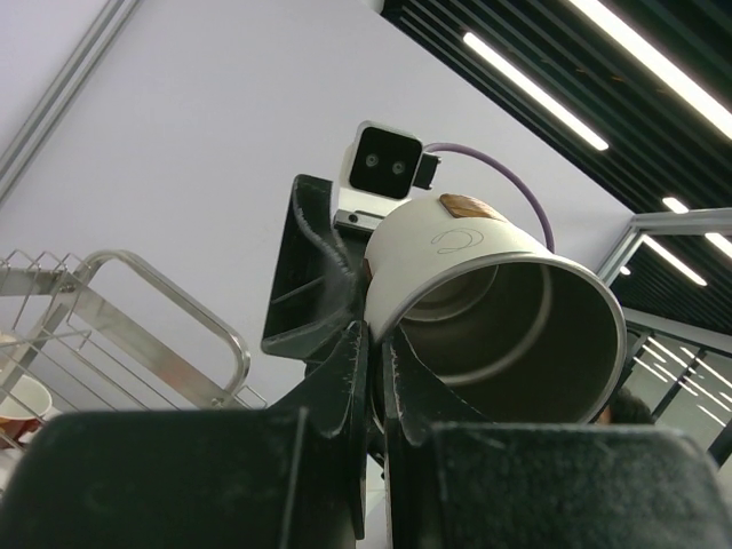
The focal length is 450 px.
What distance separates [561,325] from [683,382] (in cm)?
525.5

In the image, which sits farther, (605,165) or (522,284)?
(605,165)

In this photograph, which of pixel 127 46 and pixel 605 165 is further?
pixel 605 165

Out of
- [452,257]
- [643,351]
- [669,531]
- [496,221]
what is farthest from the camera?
[643,351]

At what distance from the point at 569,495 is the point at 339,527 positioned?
42 millimetres

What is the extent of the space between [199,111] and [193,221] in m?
0.201

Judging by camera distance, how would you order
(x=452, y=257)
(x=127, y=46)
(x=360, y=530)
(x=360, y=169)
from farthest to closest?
(x=127, y=46) > (x=360, y=169) > (x=452, y=257) > (x=360, y=530)

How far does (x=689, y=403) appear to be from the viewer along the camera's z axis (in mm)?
4314

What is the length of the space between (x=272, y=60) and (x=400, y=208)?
75.7 cm

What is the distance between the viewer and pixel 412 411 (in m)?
0.076

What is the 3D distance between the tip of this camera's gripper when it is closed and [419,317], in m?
0.047

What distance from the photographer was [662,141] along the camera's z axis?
239.0 cm

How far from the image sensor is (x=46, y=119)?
785 millimetres

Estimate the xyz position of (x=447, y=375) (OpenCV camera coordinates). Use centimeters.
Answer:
(3.0, 4.0, 17.7)

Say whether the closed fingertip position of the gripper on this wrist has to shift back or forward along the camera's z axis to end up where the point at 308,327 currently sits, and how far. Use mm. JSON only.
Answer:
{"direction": "forward", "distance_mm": 32}

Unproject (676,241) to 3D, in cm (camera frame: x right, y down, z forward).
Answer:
(222.1, -24.3, 322.3)

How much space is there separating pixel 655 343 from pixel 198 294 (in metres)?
4.763

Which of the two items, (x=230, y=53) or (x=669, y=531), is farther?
(x=230, y=53)

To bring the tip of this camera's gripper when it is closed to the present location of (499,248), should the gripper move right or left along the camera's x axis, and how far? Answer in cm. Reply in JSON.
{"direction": "right", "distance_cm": 3.4}

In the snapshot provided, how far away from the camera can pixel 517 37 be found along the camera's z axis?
2.463 m

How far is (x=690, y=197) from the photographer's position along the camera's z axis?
261.1 cm

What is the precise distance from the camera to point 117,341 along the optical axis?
43.5cm

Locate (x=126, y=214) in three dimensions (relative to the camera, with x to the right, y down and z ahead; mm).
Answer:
(-457, -113, 825)

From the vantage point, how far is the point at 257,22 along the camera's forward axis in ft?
2.646

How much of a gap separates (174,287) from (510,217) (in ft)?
2.086

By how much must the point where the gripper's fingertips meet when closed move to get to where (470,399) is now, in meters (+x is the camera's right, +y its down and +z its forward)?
(0.036, 0.027, 0.016)

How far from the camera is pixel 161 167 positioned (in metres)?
0.820
